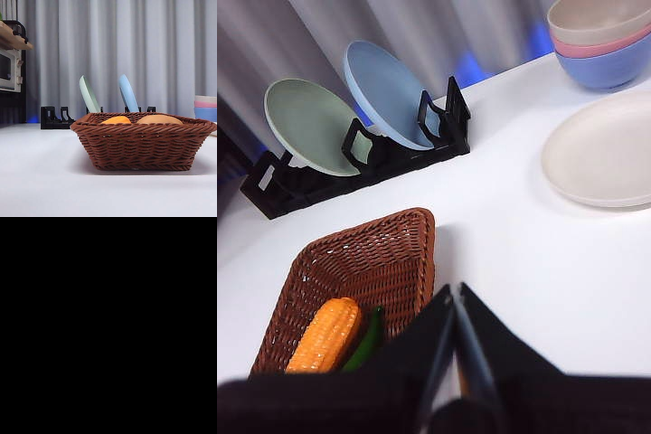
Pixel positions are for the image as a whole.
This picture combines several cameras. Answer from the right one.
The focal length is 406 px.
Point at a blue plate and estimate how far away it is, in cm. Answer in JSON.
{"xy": [385, 95], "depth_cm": 64.3}
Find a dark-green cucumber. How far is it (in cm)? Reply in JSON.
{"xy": [367, 338], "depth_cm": 41.3}
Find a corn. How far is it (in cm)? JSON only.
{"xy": [326, 334], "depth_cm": 41.0}
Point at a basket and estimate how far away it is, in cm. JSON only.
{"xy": [385, 258], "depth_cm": 51.3}
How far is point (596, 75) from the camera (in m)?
0.569
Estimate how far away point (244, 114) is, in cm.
84.2
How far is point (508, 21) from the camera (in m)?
0.729
